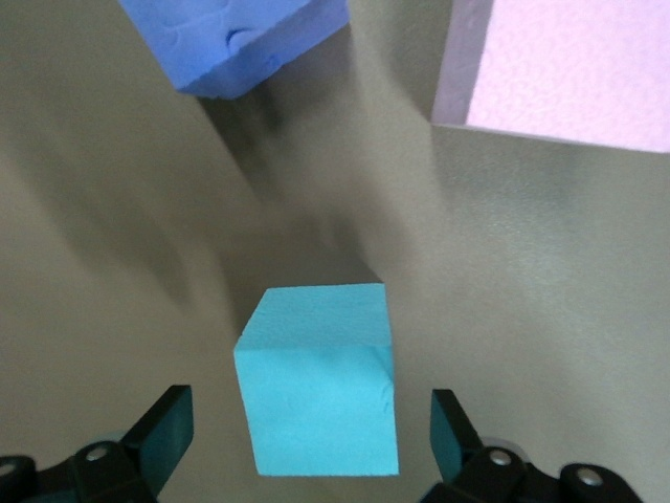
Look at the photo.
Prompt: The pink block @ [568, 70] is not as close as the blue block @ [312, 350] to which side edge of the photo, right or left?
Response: left

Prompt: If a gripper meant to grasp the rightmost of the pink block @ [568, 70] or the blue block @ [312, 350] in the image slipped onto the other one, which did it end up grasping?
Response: the blue block

